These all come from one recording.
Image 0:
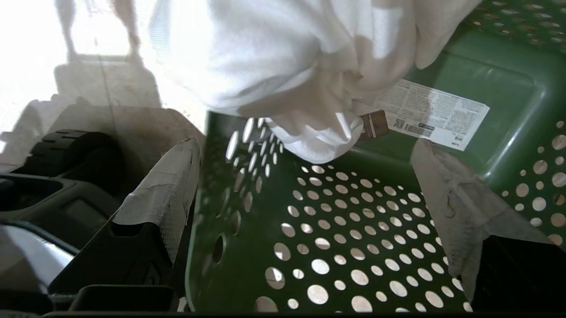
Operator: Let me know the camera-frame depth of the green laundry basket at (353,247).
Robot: ~0.297 meters
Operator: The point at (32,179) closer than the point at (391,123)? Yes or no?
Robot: yes
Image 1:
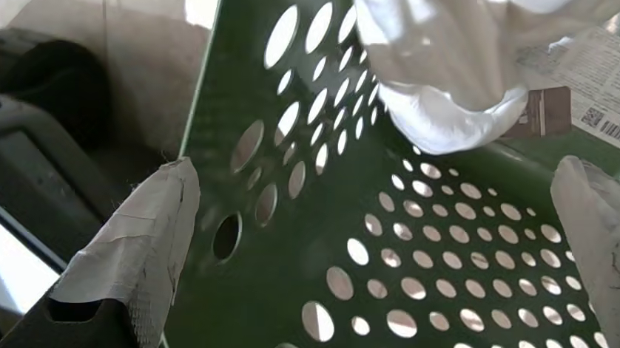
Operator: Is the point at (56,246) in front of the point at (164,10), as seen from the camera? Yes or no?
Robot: yes
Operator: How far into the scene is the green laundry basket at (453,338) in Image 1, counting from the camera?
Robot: ~0.253 meters
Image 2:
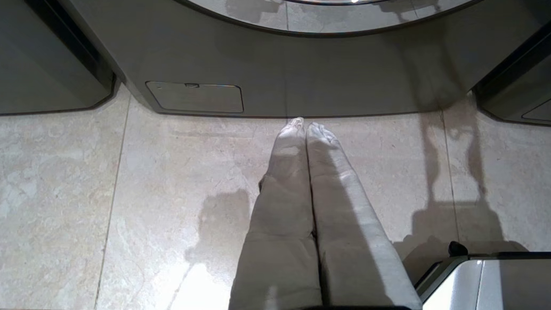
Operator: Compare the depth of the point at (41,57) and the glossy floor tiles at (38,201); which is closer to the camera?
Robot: the point at (41,57)
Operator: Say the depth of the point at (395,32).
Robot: ~0.457 meters
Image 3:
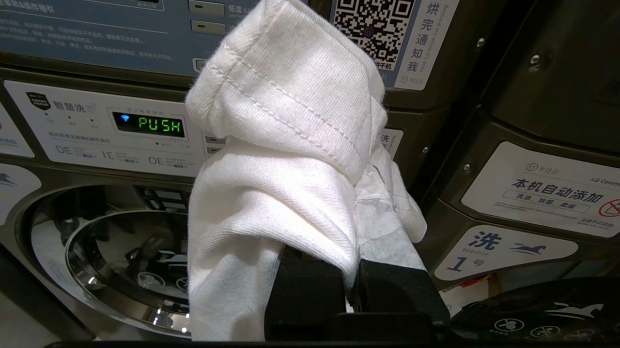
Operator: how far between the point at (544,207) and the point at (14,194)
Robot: ~0.680 meters
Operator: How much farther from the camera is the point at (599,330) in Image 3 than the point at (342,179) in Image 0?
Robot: 0.230 meters
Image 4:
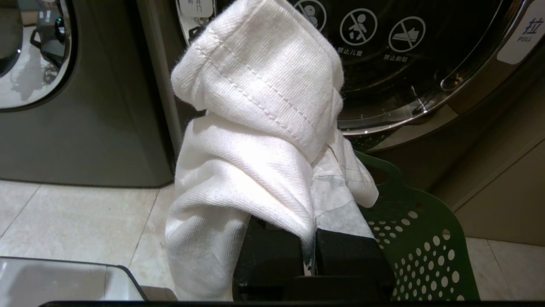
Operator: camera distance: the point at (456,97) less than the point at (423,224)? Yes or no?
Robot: yes
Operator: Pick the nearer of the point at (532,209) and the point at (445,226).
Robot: the point at (445,226)
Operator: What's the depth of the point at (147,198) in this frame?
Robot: ~0.796 meters
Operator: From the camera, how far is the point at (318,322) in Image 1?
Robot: ~0.230 meters
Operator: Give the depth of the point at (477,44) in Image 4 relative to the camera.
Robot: ~0.415 meters
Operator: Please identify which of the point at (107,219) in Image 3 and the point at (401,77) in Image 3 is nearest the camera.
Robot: the point at (401,77) in Image 3
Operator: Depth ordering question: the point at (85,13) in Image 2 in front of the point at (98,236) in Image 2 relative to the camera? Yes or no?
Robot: yes
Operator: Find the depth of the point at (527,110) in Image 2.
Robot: ~0.674 meters
